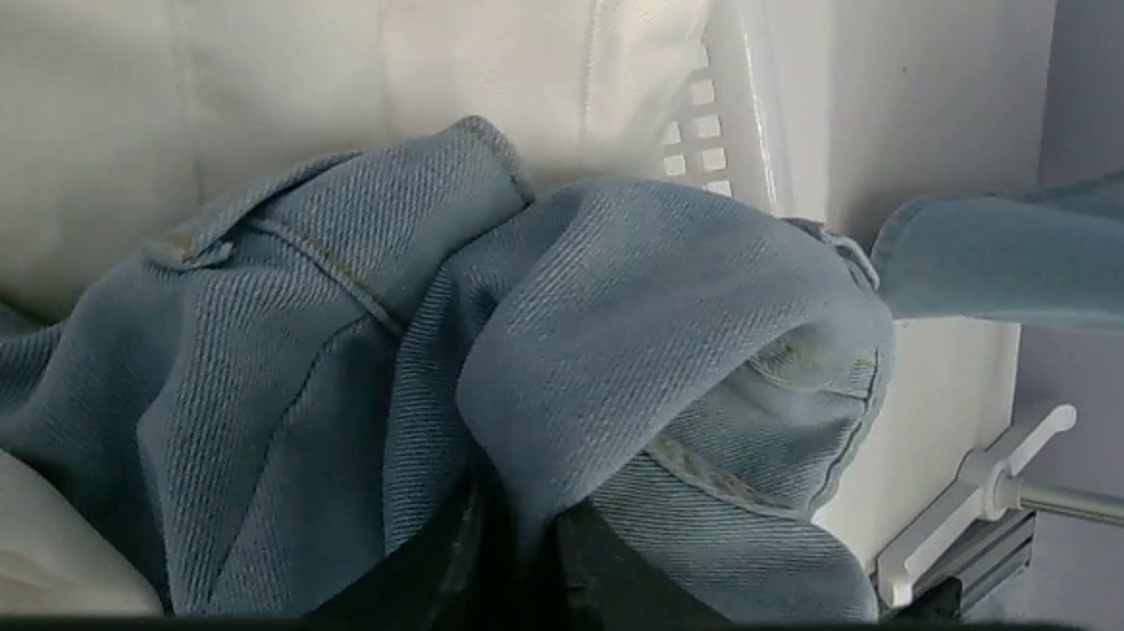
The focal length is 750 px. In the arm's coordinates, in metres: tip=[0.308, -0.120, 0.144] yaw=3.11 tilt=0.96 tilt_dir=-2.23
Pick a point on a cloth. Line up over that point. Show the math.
Cloth: at (2, 545)
Where the gripper would land: (277, 406)
Error right in the image ≈ -0.083 m
Error up in the image ≈ -0.006 m
Image right, in the arm's axes = (cos(yaw), sin(yaw)) = (cos(3.11), sin(3.11)) = (-1.000, 0.032)
Image up, in the arm's axes = (-sin(yaw), cos(yaw)) = (-0.032, -1.000)
Move = error right × image right + error up × image up = -0.083 × (-1.000, 0.032) + (-0.006) × (-0.032, -1.000) = (0.083, 0.003) m
New position = tip + move = (0.308, -0.120) + (0.083, 0.003) = (0.391, -0.117) m
Length of the move = √(0.083² + 0.003²) = 0.083 m
Lined up already (within 0.02 m)? 0.083 ≥ 0.02, so no
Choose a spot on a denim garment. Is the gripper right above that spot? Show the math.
Denim garment: at (264, 401)
Where the gripper would land: (277, 406)
Error right in the image ≈ -0.042 m
Error up in the image ≈ 0.019 m
Image right, in the arm's axes = (cos(yaw), sin(yaw)) = (cos(3.11), sin(3.11)) = (-1.000, 0.032)
Image up, in the arm's axes = (-sin(yaw), cos(yaw)) = (-0.032, -1.000)
Move = error right × image right + error up × image up = -0.042 × (-1.000, 0.032) + 0.019 × (-0.032, -1.000) = (0.041, -0.020) m
New position = tip + move = (0.308, -0.120) + (0.041, -0.020) = (0.349, -0.140) m
Length of the move = √(0.041² + (-0.020)²) = 0.046 m
Lined up (within 0.02 m)? 0.046 ≥ 0.02, so no
